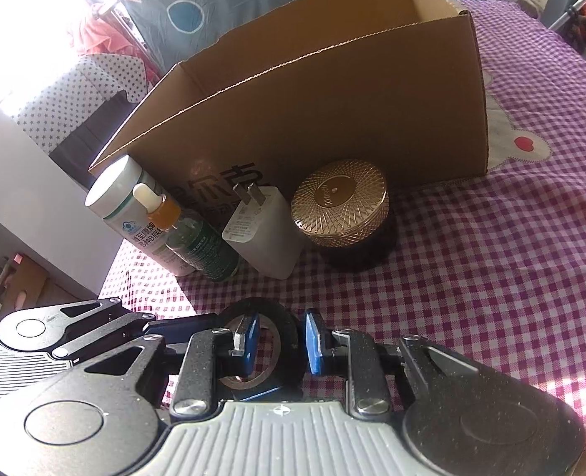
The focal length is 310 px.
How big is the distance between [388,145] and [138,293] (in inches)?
9.71

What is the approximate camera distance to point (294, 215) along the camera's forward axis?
0.172 meters

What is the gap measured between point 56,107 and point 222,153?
1072 millimetres

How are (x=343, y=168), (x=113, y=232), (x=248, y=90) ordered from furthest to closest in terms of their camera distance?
(x=113, y=232) > (x=343, y=168) > (x=248, y=90)

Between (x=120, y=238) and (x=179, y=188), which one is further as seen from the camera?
(x=120, y=238)

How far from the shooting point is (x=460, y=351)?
0.128 metres

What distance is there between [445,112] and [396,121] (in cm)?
2.9

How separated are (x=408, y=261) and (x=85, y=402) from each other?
0.539 feet

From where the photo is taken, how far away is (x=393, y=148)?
17.2 cm

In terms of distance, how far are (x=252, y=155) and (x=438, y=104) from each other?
118mm

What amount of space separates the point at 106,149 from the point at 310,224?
21.4 centimetres

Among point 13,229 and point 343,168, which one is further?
point 13,229

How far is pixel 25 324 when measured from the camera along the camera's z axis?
11.4 centimetres

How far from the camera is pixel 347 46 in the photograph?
124 millimetres

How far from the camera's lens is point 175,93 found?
1.082 ft

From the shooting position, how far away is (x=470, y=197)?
170mm

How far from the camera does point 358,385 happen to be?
66mm

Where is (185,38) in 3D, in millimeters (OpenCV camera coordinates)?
(-559, -1065, 1342)

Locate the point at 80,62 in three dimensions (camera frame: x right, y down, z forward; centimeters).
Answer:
(-82.9, -70.0, 87.0)

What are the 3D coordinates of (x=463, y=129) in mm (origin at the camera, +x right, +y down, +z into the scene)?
(97, -61, 150)

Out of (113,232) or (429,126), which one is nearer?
(429,126)

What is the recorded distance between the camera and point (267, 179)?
213mm

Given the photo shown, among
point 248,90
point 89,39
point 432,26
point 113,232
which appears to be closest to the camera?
point 432,26
